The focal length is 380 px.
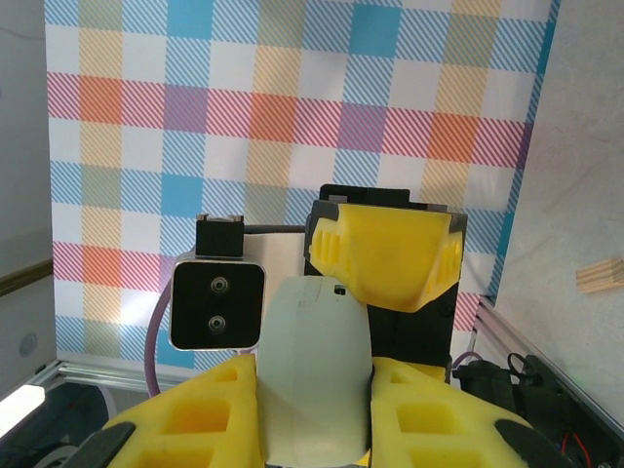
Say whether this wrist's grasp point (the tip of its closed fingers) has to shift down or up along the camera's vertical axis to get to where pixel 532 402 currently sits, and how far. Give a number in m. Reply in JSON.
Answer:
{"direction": "down", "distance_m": 0.173}

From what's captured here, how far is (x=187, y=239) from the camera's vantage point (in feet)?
2.68

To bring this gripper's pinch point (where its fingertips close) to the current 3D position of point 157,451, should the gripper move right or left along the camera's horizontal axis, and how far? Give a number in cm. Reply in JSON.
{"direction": "left", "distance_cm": 2.5}

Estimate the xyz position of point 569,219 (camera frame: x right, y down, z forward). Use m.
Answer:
(0.369, -0.022, 0.534)

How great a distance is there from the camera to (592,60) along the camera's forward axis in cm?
52.7

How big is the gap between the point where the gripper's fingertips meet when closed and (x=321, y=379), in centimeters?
1.3

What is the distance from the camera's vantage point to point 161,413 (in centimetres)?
7.0

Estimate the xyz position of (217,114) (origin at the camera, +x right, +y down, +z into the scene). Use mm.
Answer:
(-177, -239, 754)

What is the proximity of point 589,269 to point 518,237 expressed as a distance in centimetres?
20.6

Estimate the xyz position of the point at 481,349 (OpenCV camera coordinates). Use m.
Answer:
(0.348, 0.229, 0.763)

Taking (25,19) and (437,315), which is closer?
(437,315)

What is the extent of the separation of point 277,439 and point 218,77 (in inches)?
30.10

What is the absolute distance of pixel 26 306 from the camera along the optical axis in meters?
2.28

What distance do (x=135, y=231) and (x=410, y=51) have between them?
26.19 inches

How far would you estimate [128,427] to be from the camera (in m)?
0.06

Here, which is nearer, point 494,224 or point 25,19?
point 494,224

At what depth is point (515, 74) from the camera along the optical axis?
2.317 feet

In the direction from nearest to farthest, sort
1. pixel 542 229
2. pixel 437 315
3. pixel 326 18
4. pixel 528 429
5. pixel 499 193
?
pixel 528 429
pixel 437 315
pixel 542 229
pixel 326 18
pixel 499 193

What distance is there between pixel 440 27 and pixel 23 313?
8.636 ft

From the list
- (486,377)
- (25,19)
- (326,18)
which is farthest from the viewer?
(25,19)

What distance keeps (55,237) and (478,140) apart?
2.994ft

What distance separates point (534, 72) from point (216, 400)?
0.84 m

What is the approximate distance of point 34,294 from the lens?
91.37 inches

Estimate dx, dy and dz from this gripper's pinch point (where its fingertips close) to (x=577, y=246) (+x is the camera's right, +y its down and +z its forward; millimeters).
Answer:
(363, -21, 419)

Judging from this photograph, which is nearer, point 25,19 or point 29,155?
point 25,19

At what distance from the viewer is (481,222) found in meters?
0.76

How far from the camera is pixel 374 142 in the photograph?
2.444ft
